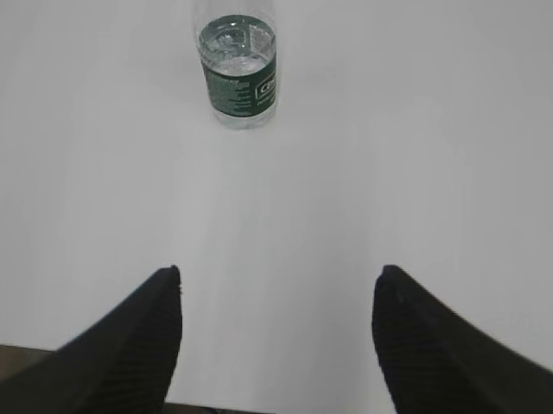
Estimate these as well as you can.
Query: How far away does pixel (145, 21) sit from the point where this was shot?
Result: about 43.0 cm
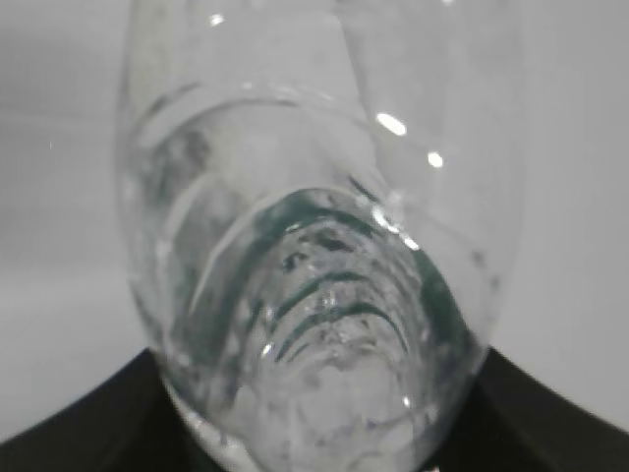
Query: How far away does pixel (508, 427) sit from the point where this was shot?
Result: about 6.9 cm
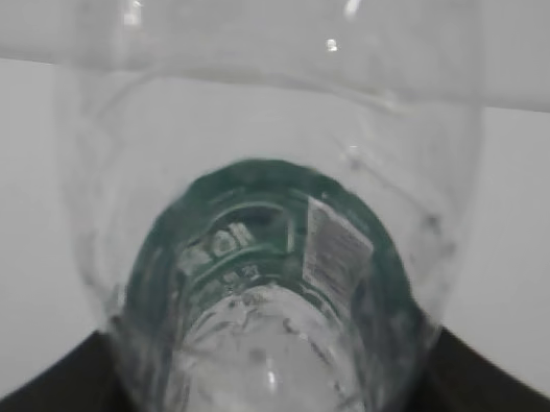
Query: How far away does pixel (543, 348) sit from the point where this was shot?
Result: about 28.4 cm
